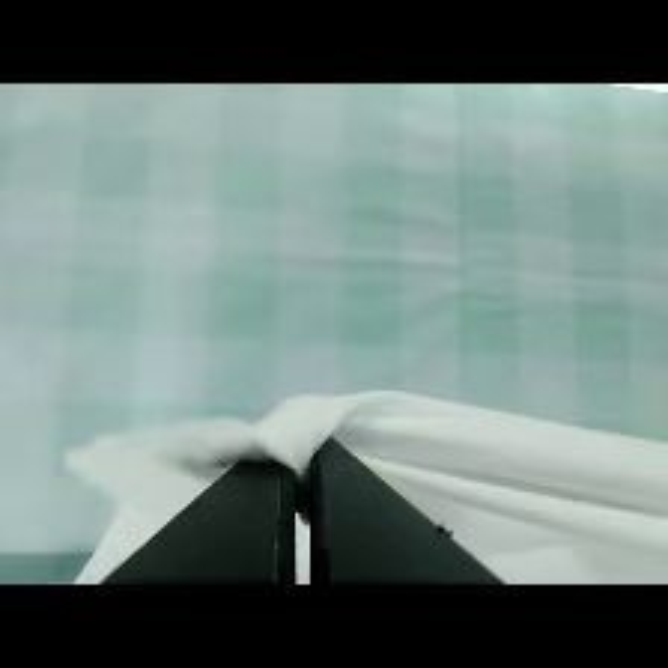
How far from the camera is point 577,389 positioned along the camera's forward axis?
427 millimetres

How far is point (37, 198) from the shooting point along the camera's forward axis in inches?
15.02

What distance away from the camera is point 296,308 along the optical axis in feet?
1.315

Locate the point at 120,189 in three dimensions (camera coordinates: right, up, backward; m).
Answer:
(-0.104, 0.085, -0.390)

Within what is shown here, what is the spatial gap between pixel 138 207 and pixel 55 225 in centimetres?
4.5

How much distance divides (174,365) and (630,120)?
332 millimetres

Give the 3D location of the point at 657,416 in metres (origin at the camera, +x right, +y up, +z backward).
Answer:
(0.210, -0.043, -0.434)

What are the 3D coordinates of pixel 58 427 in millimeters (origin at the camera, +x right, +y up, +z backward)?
(-130, -42, -369)

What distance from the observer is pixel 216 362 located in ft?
1.275

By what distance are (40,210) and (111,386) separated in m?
0.102

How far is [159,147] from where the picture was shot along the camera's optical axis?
39.7 centimetres

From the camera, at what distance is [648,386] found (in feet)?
1.430

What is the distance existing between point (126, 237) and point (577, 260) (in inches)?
10.55

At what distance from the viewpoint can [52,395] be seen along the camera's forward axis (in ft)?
1.215

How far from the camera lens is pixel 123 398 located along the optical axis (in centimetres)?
37.7

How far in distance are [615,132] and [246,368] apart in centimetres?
28.8

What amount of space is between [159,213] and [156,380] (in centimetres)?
9.2

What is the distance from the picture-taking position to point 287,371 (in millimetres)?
395
